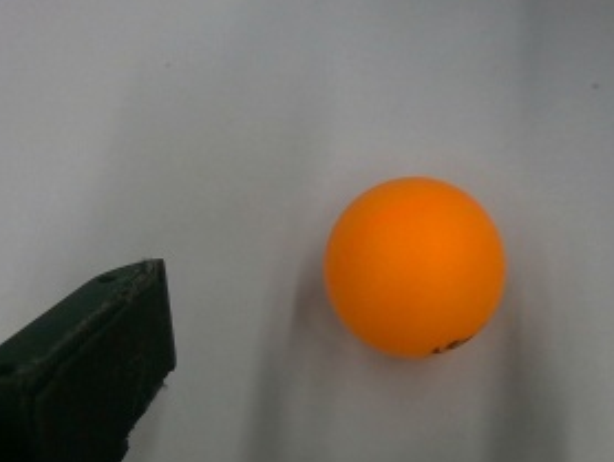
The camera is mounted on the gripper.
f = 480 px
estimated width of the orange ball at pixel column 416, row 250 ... 3.8cm
